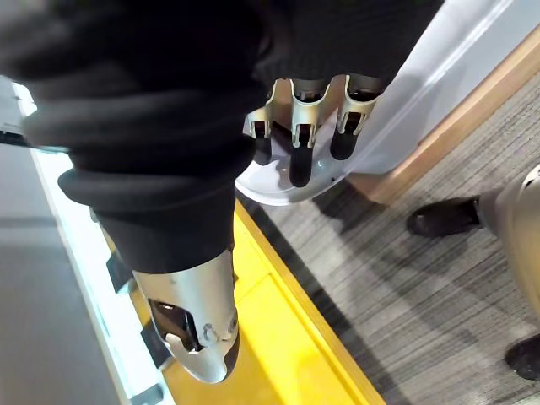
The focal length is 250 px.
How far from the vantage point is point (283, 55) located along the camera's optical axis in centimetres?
5.6

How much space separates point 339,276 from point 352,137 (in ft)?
1.809

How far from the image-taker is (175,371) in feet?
2.017

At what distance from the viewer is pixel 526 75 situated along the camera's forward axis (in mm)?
414

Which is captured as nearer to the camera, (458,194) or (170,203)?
(170,203)

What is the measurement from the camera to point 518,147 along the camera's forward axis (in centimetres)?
46.8

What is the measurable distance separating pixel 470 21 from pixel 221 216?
20.9 centimetres

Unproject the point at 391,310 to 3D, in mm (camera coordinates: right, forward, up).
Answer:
(286, 576, -222)

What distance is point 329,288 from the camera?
2.136ft

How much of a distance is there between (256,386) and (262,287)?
191mm

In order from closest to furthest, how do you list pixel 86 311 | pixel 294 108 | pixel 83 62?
pixel 83 62, pixel 294 108, pixel 86 311

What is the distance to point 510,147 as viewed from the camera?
1.555 feet

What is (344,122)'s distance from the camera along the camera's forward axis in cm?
13.5

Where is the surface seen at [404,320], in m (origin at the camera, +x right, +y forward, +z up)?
(0.309, 0.562, -0.237)

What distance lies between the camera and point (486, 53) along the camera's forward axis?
0.247 metres

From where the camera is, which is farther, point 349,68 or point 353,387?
point 353,387

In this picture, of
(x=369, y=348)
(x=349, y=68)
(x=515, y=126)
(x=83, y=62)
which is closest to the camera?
(x=83, y=62)

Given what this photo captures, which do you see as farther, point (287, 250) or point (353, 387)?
point (287, 250)

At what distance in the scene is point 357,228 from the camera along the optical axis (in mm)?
617

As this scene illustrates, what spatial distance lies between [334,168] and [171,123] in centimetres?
15.1

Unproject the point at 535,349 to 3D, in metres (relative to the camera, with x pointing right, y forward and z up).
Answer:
(0.485, 0.442, -0.246)

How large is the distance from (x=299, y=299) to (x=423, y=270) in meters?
0.285

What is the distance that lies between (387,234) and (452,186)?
158 mm
